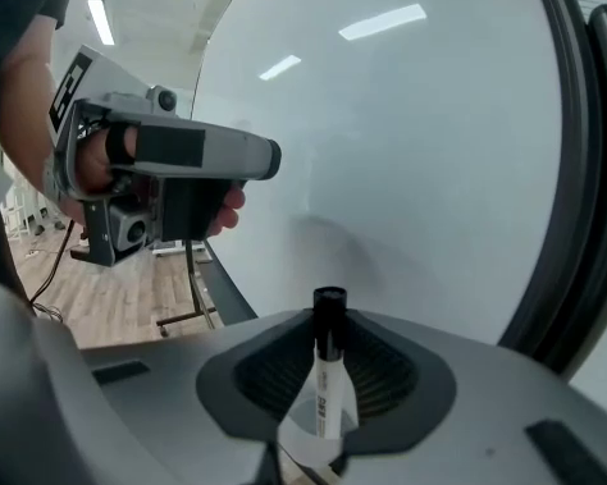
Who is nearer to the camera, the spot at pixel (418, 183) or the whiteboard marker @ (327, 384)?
The spot at pixel (418, 183)
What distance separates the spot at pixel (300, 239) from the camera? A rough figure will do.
About 19 cm
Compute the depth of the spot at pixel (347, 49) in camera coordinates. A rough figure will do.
About 11 cm
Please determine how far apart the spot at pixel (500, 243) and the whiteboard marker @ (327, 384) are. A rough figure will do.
About 13 cm
